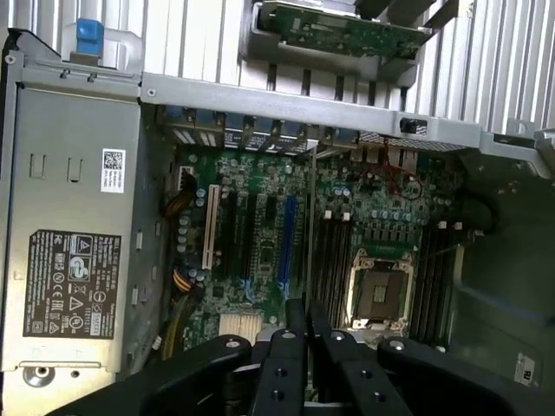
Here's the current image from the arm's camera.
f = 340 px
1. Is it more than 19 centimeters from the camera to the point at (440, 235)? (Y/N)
Y
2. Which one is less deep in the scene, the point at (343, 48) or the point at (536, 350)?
The point at (536, 350)
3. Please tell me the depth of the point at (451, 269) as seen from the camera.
Roughly 40 centimeters
